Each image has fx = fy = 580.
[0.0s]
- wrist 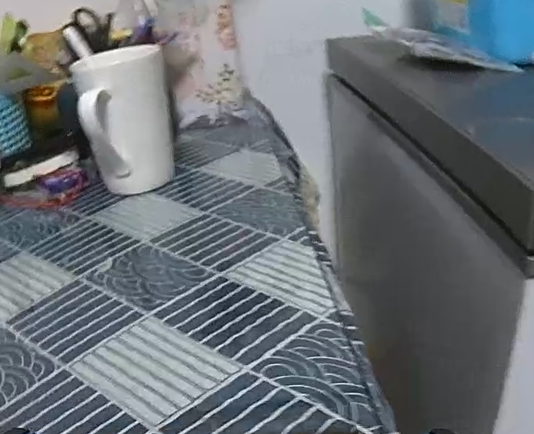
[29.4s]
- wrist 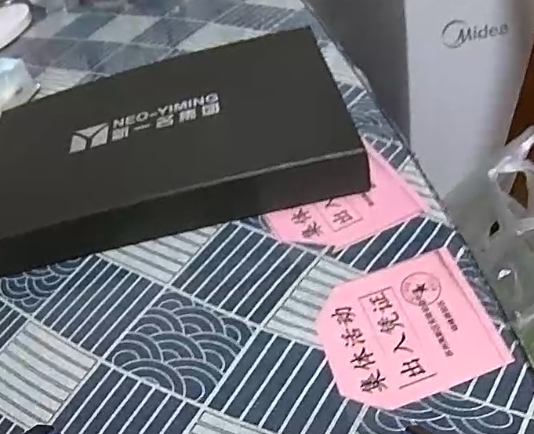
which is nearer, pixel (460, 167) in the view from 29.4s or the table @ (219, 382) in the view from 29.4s The table @ (219, 382) in the view from 29.4s
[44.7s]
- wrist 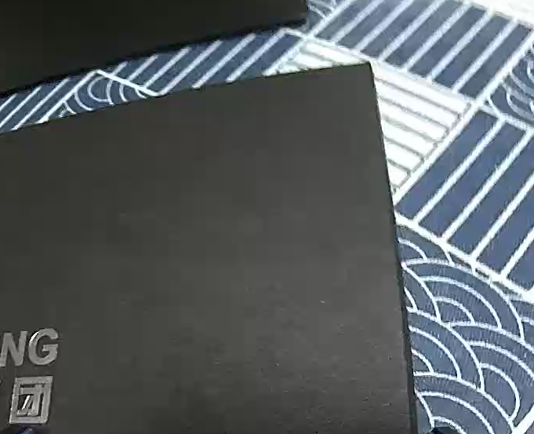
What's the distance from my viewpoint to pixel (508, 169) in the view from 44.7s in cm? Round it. ~20 centimetres
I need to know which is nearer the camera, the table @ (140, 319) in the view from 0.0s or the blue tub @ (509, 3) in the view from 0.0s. The table
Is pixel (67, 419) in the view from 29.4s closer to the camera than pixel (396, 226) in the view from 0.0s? Yes
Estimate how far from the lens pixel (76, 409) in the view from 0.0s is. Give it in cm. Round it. ~28 centimetres
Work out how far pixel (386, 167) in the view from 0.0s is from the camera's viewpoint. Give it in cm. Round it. ~61 centimetres
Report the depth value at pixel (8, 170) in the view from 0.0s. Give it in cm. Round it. ~56 centimetres
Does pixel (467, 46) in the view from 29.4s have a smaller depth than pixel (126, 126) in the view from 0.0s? No
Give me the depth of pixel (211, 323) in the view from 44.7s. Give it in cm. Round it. ~14 centimetres
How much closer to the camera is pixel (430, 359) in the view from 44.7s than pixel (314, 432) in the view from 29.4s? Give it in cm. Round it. 13 centimetres
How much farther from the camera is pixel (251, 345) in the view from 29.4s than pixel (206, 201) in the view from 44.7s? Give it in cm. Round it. 19 centimetres
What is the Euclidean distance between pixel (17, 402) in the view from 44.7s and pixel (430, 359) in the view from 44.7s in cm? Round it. ~12 centimetres
